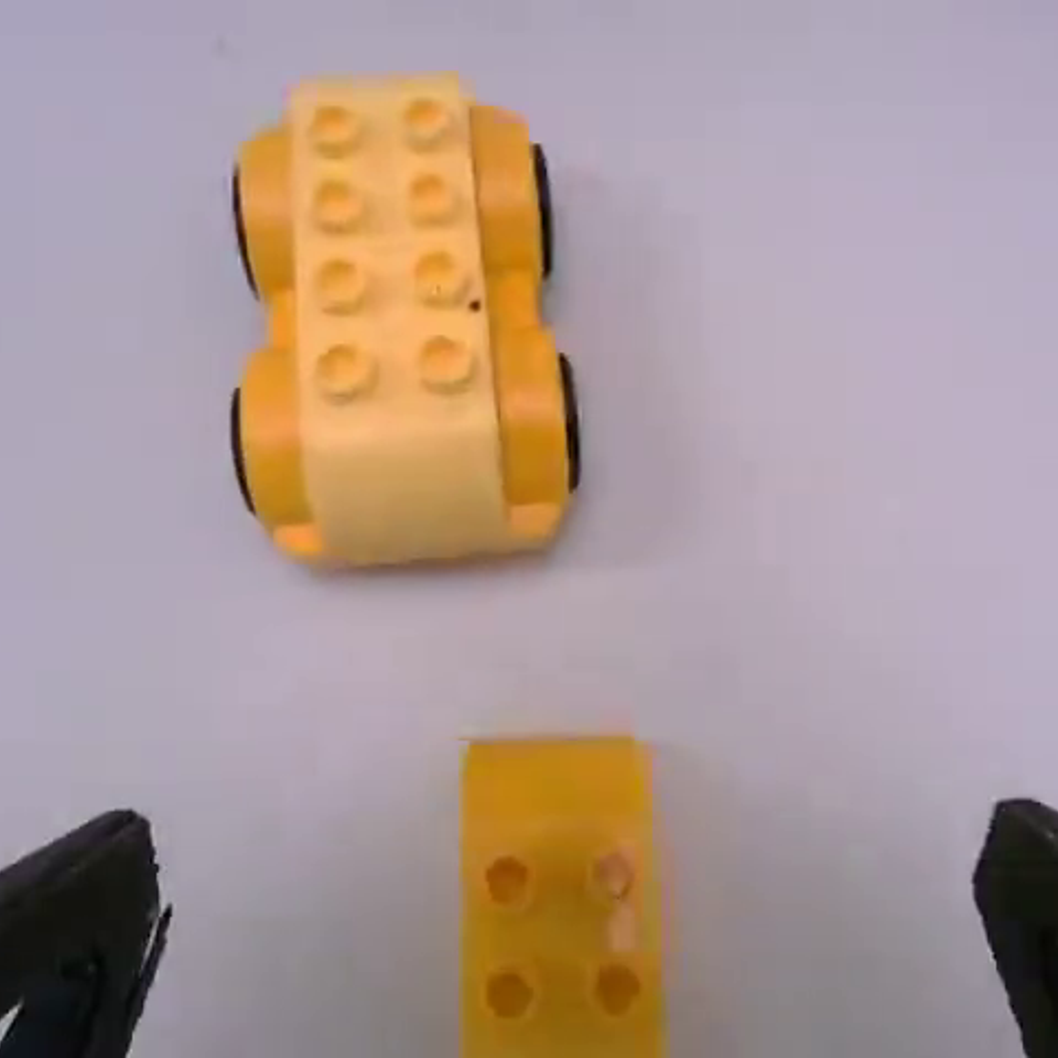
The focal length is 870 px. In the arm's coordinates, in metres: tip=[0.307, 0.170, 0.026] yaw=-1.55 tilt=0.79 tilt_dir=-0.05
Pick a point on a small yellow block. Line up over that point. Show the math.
Small yellow block: at (560, 805)
Where the gripper would land: (556, 852)
Error right in the picture ≈ 0.001 m
Error up in the picture ≈ 0.006 m
Picture right, in the arm's axes = (cos(yaw), sin(yaw)) = (cos(-1.55), sin(-1.55)) = (0.021, -1.000)
Picture up, in the arm's axes = (-sin(yaw), cos(yaw)) = (1.000, 0.021)
Move = error right · picture right + error up · picture up = 0.001 · (0.021, -1.000) + 0.006 · (1.000, 0.021) = (0.006, -0.001) m
Goal = tip + move = (0.307, 0.170) + (0.006, -0.001) = (0.313, 0.169) m
Length of the move = √(0.006² + (-0.001)²) = 0.006 m
Lined up already (within 0.02 m)? 0.006 < 0.02, so yes
